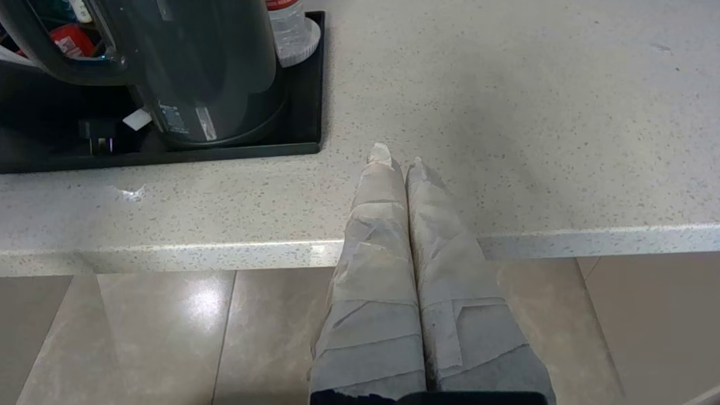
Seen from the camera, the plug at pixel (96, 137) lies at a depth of 0.41m.
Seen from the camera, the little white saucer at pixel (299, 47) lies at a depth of 0.48m.
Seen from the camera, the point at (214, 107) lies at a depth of 0.37m.
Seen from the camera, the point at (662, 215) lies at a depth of 0.34m.
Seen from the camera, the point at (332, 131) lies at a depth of 0.41m.
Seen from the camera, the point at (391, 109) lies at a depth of 0.42m.
